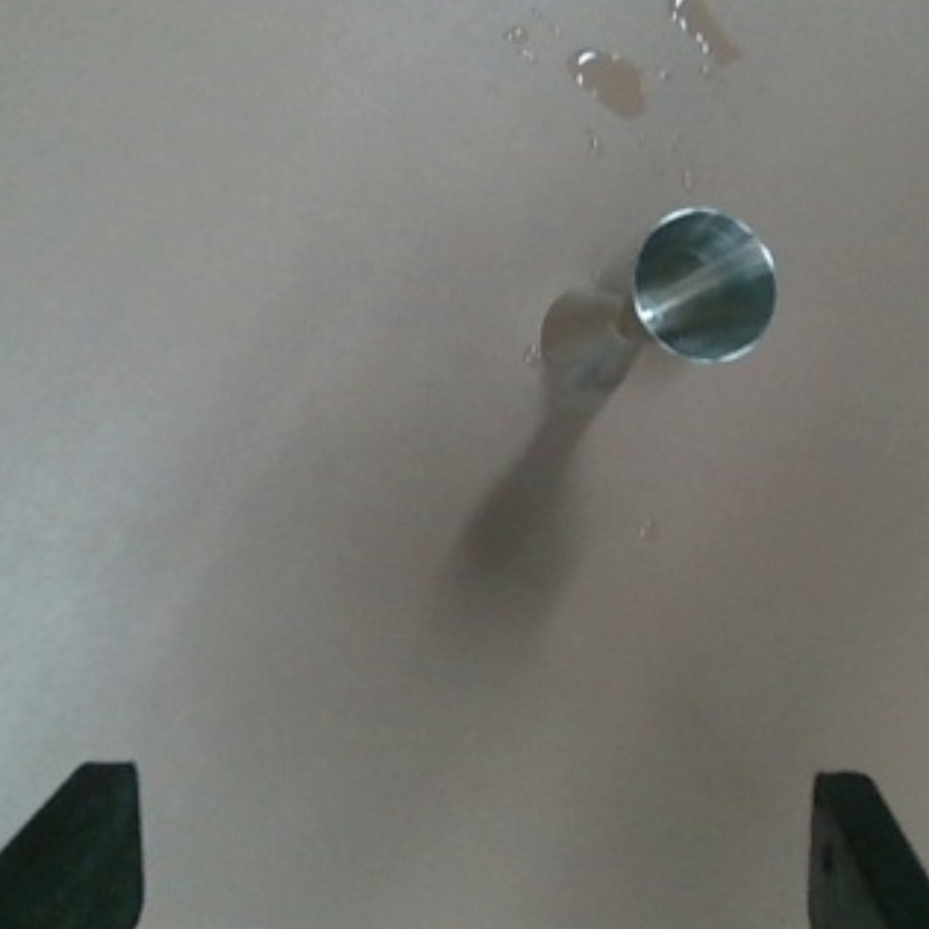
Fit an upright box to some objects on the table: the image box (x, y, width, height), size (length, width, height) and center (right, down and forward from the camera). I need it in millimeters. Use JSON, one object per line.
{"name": "silver metal cup", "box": [541, 209, 235, 197], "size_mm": [47, 43, 112], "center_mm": [63, -53, 402]}

